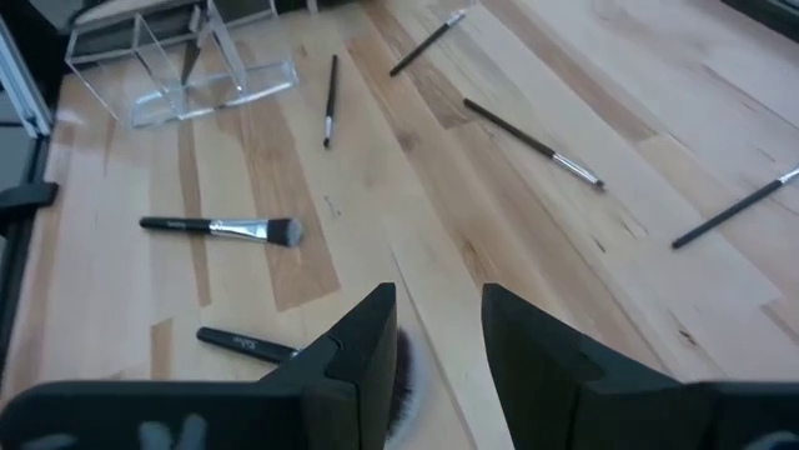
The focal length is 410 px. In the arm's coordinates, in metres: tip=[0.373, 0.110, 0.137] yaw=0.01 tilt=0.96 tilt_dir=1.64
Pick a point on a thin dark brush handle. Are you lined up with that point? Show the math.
Thin dark brush handle: pixel (775, 185)
Where the gripper would land if lowered straight down: (440, 408)
Offset right in the picture ~ 0.257 m
Offset up in the picture ~ 0.149 m
Picture right, in the arm's axes = (cos(yaw), sin(yaw)) = (cos(0.01), sin(0.01)) = (1.000, 0.010)
Picture up, in the arm's axes = (-sin(yaw), cos(yaw)) = (-0.010, 1.000)
Move = offset right * picture right + offset up * picture up = 0.257 * (1.000, 0.010) + 0.149 * (-0.010, 1.000) = (0.256, 0.152) m
Target = tip + move = (0.373, 0.110) + (0.256, 0.152) = (0.629, 0.262) m
Length of the move = sqrt(0.256**2 + 0.152**2) = 0.298 m
Lined up (within 0.02 m)? 0.298 >= 0.02, so no
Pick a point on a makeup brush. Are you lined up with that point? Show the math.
Makeup brush: pixel (279, 231)
Where the gripper would land if lowered straight down: (440, 408)
Offset right in the picture ~ -0.115 m
Offset up in the picture ~ 0.123 m
Picture right, in the arm's axes = (cos(yaw), sin(yaw)) = (cos(0.01), sin(0.01)) = (1.000, 0.010)
Picture up, in the arm's axes = (-sin(yaw), cos(yaw)) = (-0.010, 1.000)
Move = offset right * picture right + offset up * picture up = -0.115 * (1.000, 0.010) + 0.123 * (-0.010, 1.000) = (-0.116, 0.122) m
Target = tip + move = (0.373, 0.110) + (-0.116, 0.122) = (0.257, 0.232) m
Length of the move = sqrt((-0.116)**2 + 0.122**2) = 0.168 m
Lined up (within 0.02 m)? 0.168 >= 0.02, so no
